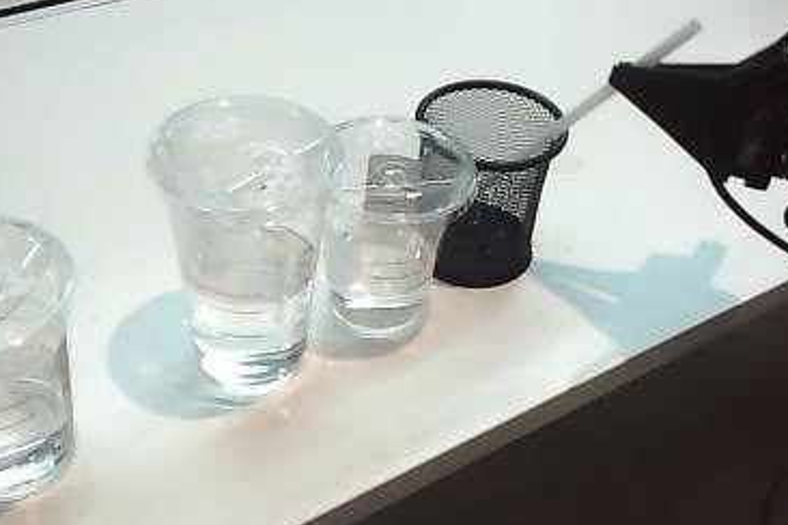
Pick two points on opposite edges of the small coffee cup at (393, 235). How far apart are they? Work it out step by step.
Physical span ~ 12.9 cm
Edges: (378, 335), (411, 118)
Span in the image = sqrt((411 - 378)**2 + (335 - 118)**2) = 219 px
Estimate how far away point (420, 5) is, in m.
0.89
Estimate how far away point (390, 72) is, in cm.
81.3
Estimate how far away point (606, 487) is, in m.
1.42
